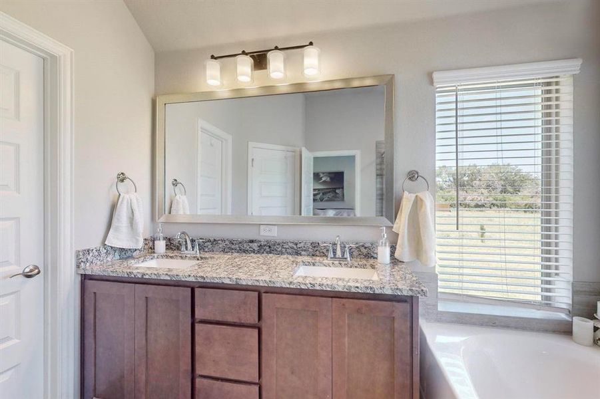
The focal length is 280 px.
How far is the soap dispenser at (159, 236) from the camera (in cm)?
191.6
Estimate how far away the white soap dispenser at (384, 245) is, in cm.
164.2
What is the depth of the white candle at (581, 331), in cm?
141.7
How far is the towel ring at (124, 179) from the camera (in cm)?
176.9
